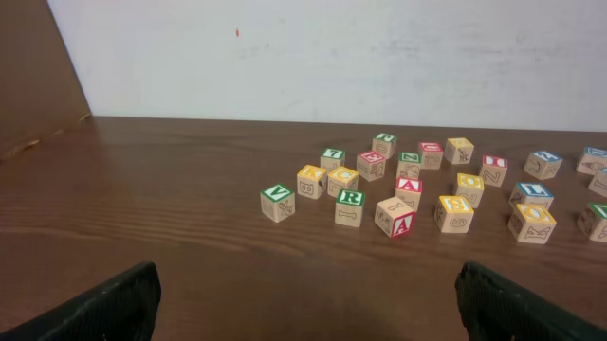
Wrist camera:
left/right shift for the cube located at (395,214)	Right: 9.5 centimetres
lateral move to align with the block located at (277,195)	Left: 3.3 centimetres
approach-axis distance from the gripper tips to the block located at (277,195)	24.0 centimetres
forward reach from fingertips to the cube located at (395,214)	20.4 centimetres
